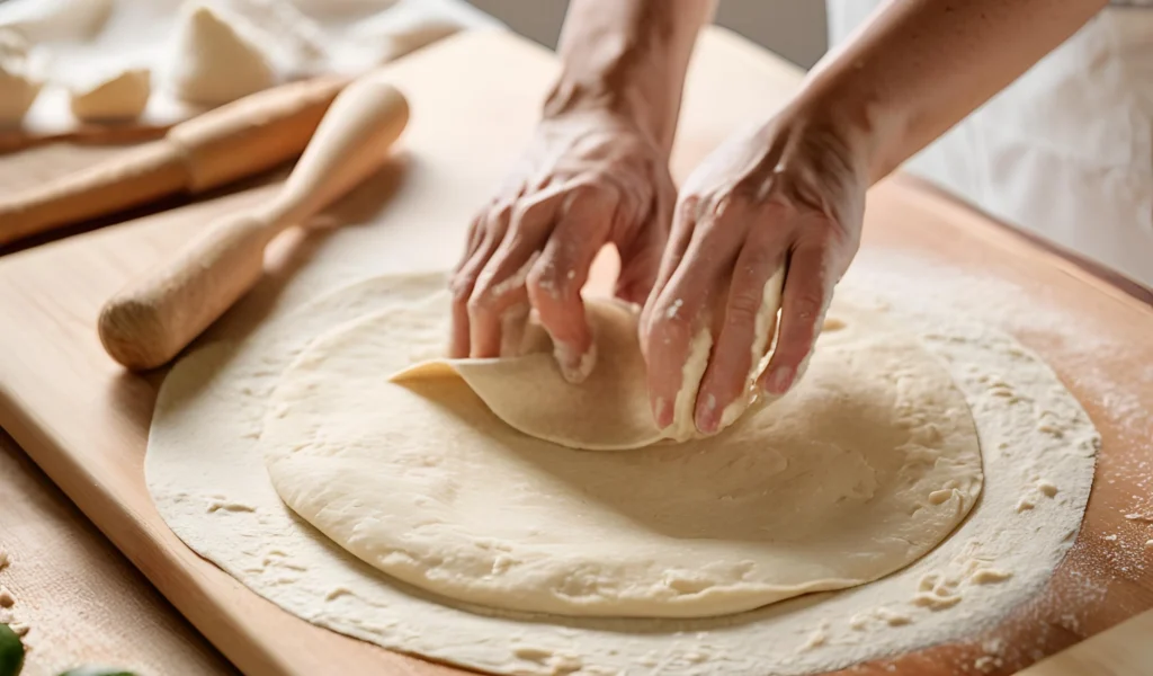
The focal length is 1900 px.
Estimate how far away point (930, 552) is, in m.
0.835
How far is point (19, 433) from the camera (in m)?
0.898
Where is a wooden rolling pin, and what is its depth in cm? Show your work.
Location: (249, 231)
Edge pixels: (113, 357), (399, 95)
Size in pixels = sqrt((399 - 113)^2 + (357 - 95)^2) = 388 px
Physical size: about 20.0 cm
Depth = focal length * physical size / size in pixels = 1900 * 20.0 / 388 = 97.9 cm
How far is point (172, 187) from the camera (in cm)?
109.5
